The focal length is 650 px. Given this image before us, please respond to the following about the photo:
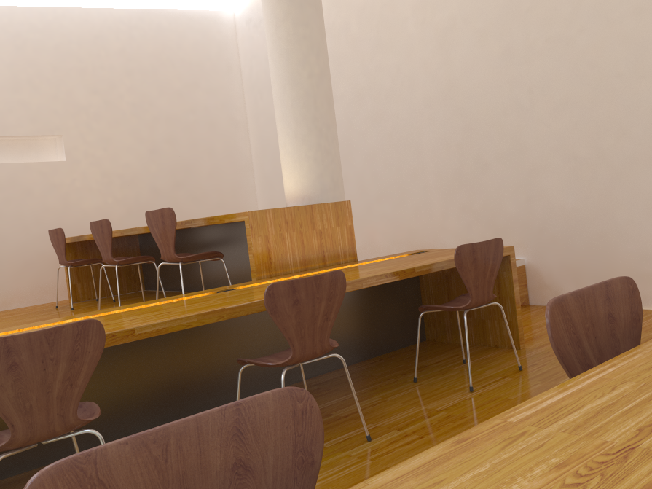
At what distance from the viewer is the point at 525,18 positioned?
16.0ft

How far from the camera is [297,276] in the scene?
11.5 feet

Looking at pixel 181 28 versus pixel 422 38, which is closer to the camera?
pixel 422 38

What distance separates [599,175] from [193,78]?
472cm

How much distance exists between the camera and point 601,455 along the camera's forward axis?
0.75 metres

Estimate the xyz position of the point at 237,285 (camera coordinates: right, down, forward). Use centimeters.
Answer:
(-46, 21, 337)

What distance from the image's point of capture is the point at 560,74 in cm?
473

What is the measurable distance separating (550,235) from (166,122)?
436cm

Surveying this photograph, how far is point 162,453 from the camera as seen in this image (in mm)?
760

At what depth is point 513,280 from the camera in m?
3.74

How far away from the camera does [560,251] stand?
490 cm

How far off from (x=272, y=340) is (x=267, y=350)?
6 cm

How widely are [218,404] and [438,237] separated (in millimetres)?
3074

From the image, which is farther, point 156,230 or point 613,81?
point 613,81

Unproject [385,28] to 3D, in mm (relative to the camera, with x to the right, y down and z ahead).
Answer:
(550, -2016, 5986)

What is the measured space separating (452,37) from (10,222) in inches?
173

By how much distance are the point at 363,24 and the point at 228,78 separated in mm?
2188

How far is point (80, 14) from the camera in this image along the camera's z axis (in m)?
6.64

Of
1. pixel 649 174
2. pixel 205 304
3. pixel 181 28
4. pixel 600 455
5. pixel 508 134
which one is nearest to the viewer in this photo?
pixel 600 455

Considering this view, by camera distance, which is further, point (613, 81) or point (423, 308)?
point (613, 81)

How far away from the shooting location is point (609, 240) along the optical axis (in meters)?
4.60

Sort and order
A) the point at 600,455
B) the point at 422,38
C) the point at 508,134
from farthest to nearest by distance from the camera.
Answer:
the point at 422,38 > the point at 508,134 > the point at 600,455

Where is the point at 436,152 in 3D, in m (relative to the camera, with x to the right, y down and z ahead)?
(0.98, -0.81, 5.70)
